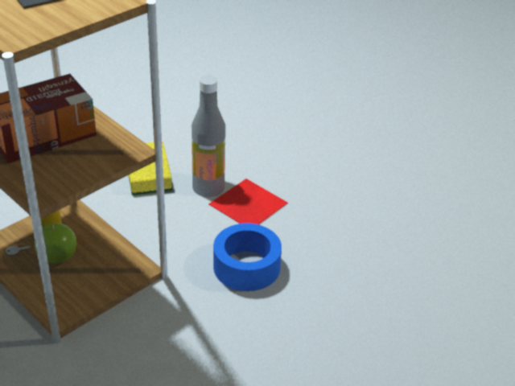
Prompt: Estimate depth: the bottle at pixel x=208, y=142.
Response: about 1.5m

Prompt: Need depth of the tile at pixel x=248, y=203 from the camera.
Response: about 1.5m

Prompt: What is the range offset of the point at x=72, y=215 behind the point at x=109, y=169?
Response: about 0.3m

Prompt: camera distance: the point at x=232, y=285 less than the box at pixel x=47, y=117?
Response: no

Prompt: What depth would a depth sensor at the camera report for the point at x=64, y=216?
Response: about 1.5m

